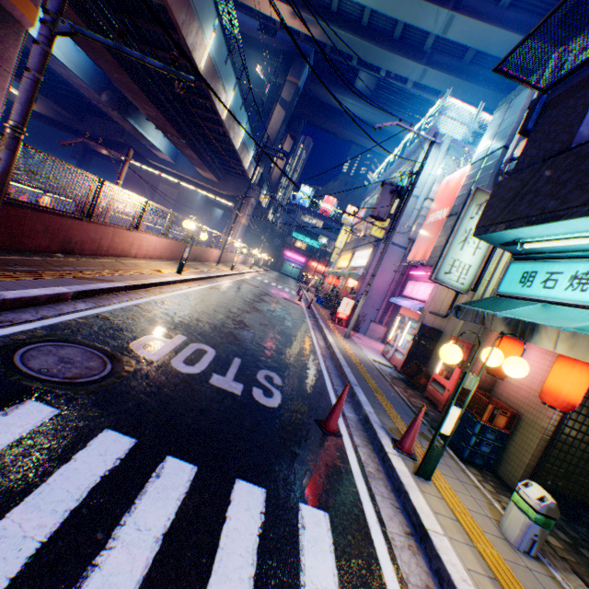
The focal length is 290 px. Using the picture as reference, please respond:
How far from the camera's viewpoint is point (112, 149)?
115ft

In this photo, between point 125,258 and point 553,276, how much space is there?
12.0 m

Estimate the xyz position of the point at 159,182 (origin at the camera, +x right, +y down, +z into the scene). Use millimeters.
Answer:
(-20201, -16754, 44125)

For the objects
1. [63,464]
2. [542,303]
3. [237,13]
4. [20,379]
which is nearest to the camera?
[63,464]

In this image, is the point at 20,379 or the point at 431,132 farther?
the point at 431,132

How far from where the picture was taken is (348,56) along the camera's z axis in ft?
102

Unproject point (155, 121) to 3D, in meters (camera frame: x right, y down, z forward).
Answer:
(-9.81, -12.29, 20.86)

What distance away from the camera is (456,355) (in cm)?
400

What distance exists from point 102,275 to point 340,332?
10659 millimetres

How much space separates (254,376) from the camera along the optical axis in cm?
585

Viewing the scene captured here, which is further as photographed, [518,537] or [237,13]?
[237,13]

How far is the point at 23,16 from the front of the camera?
6.25 metres

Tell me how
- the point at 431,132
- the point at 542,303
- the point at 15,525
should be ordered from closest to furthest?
the point at 15,525 < the point at 542,303 < the point at 431,132

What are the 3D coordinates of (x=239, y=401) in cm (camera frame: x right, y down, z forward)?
(-87, 171, 469)

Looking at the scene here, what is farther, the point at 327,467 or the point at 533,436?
the point at 533,436

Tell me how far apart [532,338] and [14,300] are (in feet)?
25.5

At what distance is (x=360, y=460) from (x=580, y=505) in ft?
16.7

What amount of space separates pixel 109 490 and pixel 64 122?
147ft

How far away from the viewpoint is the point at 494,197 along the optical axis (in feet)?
19.8

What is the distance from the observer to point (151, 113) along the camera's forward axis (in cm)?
1966

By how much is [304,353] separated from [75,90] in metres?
34.9

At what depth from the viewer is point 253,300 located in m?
14.8

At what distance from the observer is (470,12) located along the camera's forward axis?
68.2 ft
